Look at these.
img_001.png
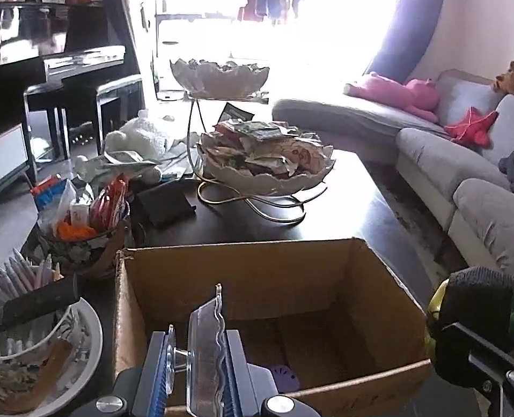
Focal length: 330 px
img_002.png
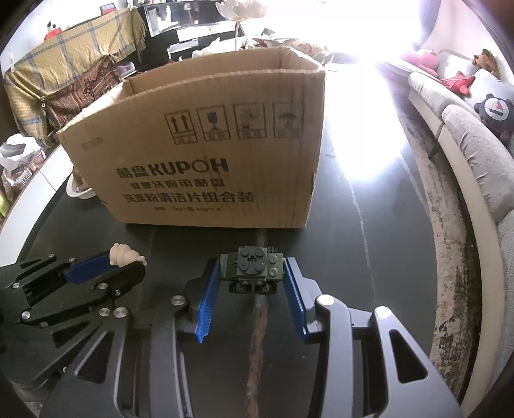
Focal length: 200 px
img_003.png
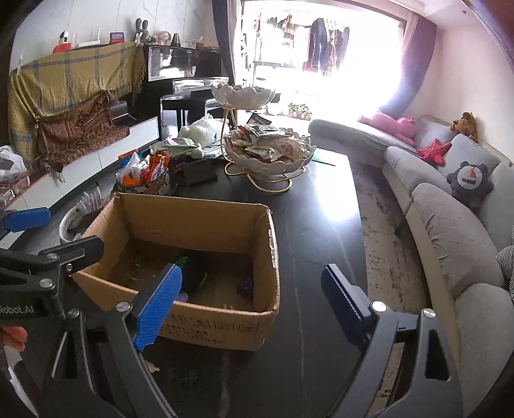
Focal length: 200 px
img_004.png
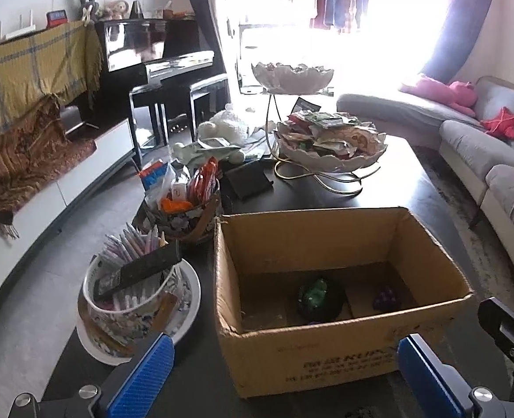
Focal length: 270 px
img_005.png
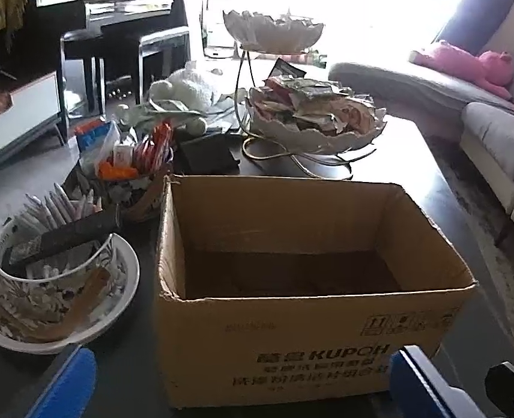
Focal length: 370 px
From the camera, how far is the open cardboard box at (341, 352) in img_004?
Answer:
20.0 cm.
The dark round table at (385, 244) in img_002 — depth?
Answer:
I'd say 17.6 cm.
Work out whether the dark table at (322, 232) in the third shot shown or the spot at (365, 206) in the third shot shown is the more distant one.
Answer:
the spot at (365, 206) in the third shot shown
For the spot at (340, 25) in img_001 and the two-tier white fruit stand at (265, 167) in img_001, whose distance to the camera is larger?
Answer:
The spot at (340, 25) in img_001 lies farther out.
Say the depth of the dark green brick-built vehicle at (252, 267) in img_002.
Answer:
About 10.5 cm from the camera.
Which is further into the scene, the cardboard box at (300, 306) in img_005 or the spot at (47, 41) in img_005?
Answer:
My answer is the spot at (47, 41) in img_005.
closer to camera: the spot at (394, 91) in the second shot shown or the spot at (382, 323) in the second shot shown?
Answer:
It looks like the spot at (382, 323) in the second shot shown is nearer.
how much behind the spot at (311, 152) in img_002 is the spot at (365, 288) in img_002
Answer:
The spot at (365, 288) in img_002 is farther by 3.4 cm.
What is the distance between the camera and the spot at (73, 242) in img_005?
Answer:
Roughly 35.9 cm.
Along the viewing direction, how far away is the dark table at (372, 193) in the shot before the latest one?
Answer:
About 61.7 cm from the camera.
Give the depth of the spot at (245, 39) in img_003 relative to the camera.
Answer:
About 230.4 cm from the camera.
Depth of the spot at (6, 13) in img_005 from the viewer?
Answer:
127.8 cm or so.
